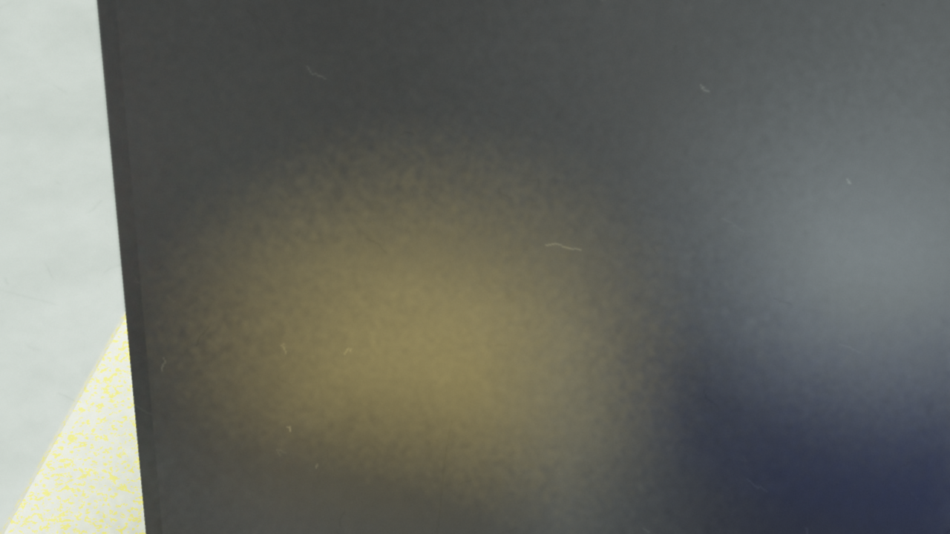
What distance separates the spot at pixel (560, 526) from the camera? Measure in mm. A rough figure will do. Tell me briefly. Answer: About 532 mm from the camera.
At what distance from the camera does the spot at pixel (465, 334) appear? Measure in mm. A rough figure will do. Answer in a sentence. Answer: The spot at pixel (465, 334) sits about 516 mm away.
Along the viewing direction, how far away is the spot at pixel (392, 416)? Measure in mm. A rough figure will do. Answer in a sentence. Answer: It's 532 mm away.
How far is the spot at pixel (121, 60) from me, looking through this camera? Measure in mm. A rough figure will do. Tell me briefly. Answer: Depth: 511 mm.
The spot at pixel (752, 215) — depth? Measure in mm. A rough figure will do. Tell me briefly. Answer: 482 mm from the camera.
